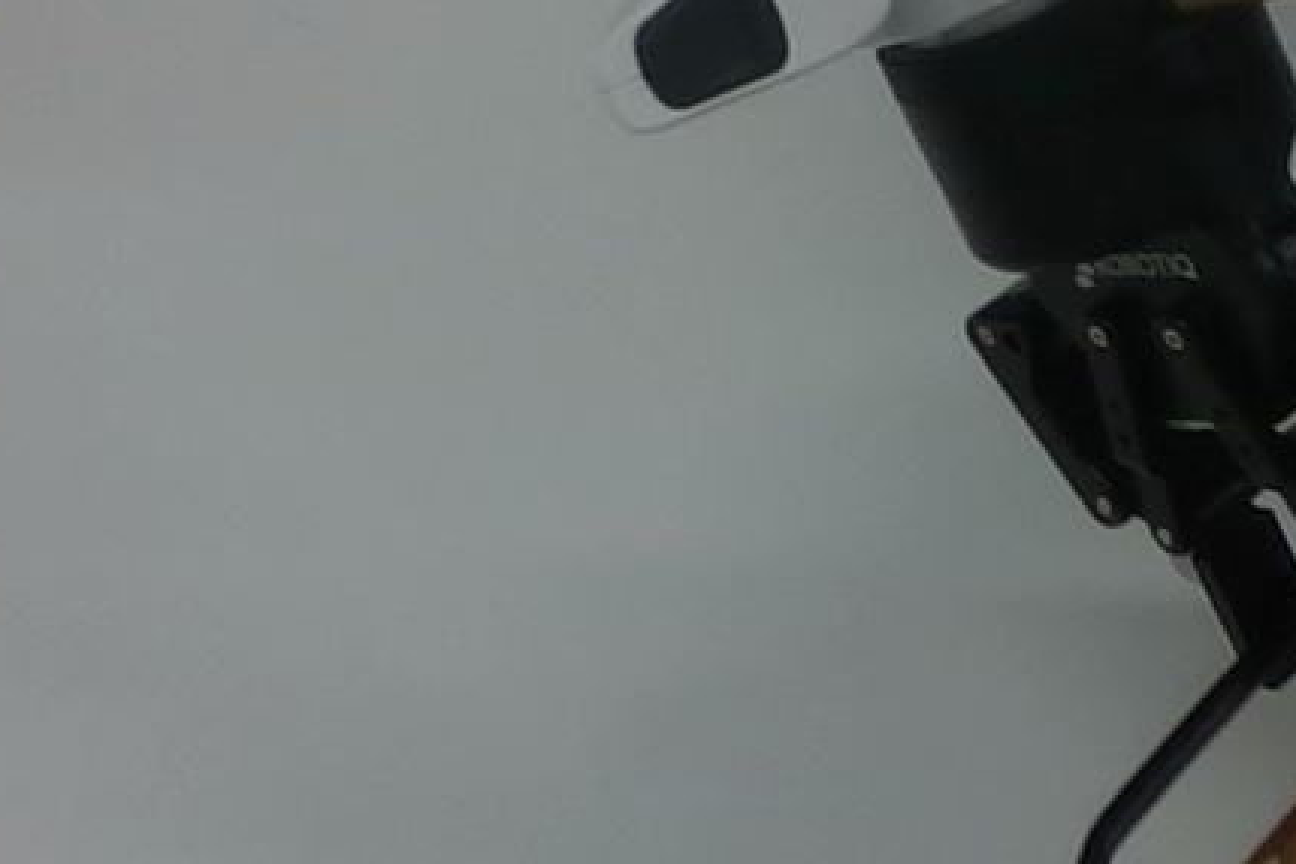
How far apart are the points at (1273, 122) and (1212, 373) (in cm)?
5.2
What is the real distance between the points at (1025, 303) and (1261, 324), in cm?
8.9
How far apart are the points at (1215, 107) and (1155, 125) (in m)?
0.013
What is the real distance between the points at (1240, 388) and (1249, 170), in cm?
4.7
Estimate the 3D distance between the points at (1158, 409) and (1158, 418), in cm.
0.3
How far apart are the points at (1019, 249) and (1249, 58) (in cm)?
5.8
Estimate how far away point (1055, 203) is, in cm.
51.9
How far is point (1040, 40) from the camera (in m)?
0.509
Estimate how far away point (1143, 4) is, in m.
0.506
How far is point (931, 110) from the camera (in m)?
0.528
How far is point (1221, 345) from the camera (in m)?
0.540
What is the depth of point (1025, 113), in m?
0.513
